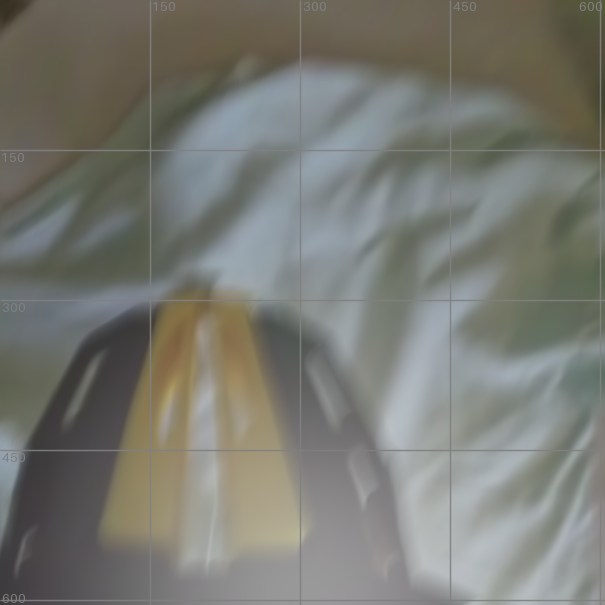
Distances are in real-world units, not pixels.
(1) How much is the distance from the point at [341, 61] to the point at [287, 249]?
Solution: 129 mm.
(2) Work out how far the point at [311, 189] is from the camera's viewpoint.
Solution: 202 mm.
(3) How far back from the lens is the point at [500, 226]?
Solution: 210 mm.
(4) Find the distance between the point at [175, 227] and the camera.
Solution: 197 mm.
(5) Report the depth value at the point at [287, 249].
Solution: 201 mm.
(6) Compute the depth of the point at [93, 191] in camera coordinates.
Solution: 200 mm.
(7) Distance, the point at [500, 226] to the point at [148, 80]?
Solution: 226 mm.
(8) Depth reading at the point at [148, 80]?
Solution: 216 mm.
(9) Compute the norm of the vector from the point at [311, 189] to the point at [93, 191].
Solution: 124 mm.
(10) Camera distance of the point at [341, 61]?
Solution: 225 mm.
